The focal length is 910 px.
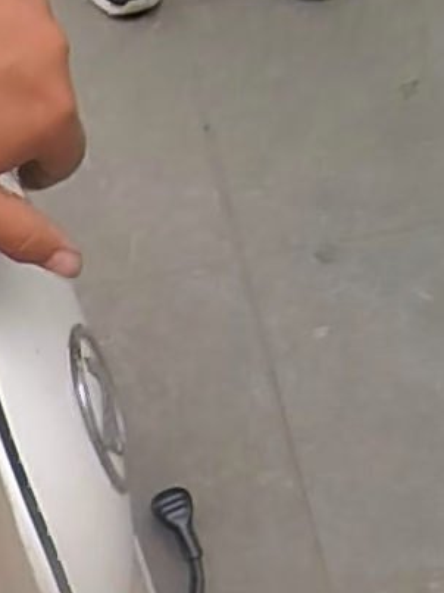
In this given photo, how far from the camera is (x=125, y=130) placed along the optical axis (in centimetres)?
120.3

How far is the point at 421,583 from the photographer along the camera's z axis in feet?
3.234

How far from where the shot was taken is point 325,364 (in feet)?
3.523

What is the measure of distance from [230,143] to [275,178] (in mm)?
82

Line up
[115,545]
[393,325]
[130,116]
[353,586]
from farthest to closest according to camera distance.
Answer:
[130,116]
[393,325]
[353,586]
[115,545]

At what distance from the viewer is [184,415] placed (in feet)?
3.424

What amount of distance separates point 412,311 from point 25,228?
0.821m

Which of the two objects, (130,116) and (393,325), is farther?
(130,116)

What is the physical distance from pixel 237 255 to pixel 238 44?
0.323m

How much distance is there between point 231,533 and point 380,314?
317 mm

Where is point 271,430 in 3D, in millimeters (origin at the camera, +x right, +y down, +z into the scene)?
(55, 153, 1040)

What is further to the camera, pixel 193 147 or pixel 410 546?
pixel 193 147

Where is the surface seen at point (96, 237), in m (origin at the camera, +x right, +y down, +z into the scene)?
(-0.160, -0.074, 1.141)

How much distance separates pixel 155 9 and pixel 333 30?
0.247 meters

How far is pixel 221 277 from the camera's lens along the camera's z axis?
1.111m

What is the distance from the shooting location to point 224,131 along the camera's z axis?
1222 mm

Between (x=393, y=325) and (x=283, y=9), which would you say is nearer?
(x=393, y=325)

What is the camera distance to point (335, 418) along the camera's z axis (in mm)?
1050

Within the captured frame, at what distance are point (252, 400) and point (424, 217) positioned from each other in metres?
0.326

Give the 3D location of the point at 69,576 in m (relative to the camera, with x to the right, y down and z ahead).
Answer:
(-0.065, 0.119, 0.377)

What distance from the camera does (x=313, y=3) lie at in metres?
1.314

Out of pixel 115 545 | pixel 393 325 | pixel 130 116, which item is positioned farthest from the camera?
pixel 130 116

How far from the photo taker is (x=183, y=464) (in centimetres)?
102.6
